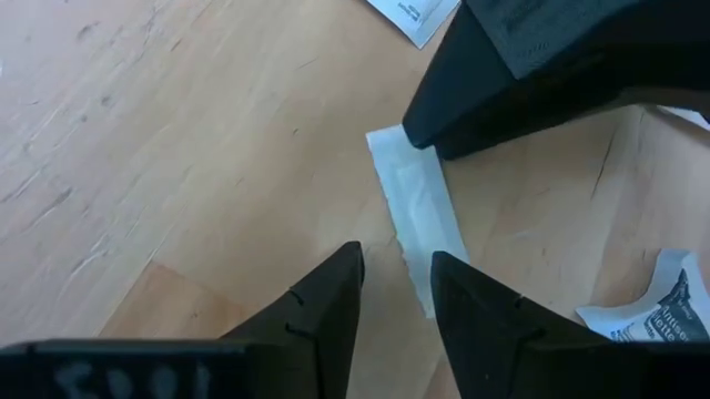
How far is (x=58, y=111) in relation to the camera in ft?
0.24

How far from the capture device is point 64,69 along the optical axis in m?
0.07

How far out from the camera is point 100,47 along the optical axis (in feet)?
0.25

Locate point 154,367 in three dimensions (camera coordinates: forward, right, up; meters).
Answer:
(0.035, -0.020, -0.016)

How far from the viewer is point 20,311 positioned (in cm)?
6.6

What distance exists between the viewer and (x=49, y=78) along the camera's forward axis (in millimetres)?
72

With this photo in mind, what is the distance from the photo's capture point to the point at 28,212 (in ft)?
0.22

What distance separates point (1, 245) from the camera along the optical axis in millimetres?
66

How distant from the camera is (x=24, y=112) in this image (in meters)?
0.07
